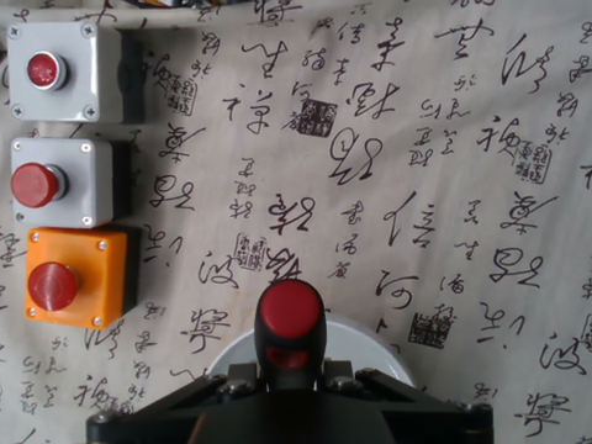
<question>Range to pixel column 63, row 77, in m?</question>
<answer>Roughly 0.41 metres.</answer>
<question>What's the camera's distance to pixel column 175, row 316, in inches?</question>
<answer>Close to 20 inches.</answer>
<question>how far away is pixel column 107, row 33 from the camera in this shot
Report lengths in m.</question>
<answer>0.43 metres.</answer>
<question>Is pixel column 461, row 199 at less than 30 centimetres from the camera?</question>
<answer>no</answer>
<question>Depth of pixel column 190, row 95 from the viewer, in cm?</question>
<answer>49 centimetres or so.</answer>
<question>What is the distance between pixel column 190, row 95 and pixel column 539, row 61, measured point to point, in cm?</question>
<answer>29 centimetres</answer>
